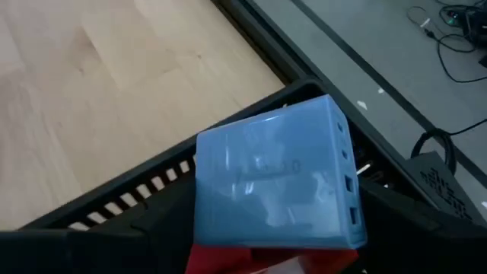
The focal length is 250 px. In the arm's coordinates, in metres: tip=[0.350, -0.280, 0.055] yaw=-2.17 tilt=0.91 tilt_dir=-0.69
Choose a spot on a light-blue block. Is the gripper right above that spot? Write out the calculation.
Light-blue block: at (278, 199)
Spot straight below the gripper: (268, 180)
Error right in the image ≈ -0.003 m
Error up in the image ≈ -0.017 m
Image right, in the arm's axes = (cos(yaw), sin(yaw)) = (cos(-2.17), sin(-2.17)) = (-0.564, -0.826)
Image up, in the arm's axes = (-sin(yaw), cos(yaw)) = (0.826, -0.564)
Move = error right × image right + error up × image up = -0.003 × (-0.564, -0.826) + (-0.017) × (0.826, -0.564) = (-0.012, 0.012) m
Target = tip + move = (0.350, -0.280) + (-0.012, 0.012) = (0.338, -0.268) m
Distance to move = √((-0.012)² + 0.012²) = 0.017 m
Lined up (within 0.02 m)? 0.017 < 0.02, so yes
